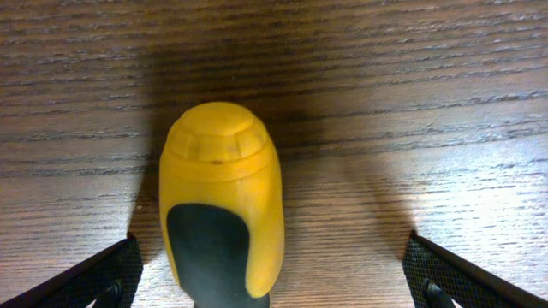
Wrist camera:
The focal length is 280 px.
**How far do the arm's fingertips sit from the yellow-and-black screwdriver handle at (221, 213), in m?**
0.048 m.

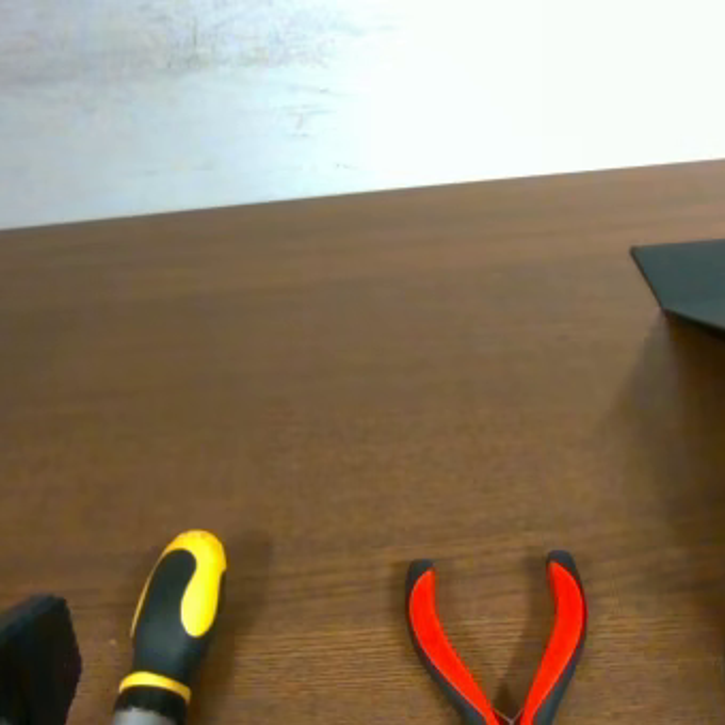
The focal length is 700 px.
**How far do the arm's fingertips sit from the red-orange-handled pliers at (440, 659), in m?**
0.162 m.

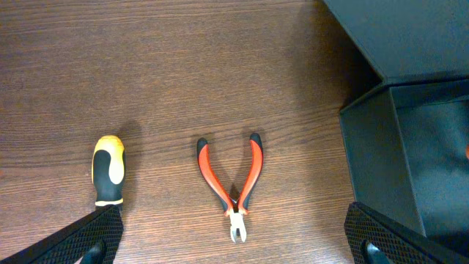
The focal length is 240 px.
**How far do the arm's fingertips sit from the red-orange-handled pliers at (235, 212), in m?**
0.149 m.

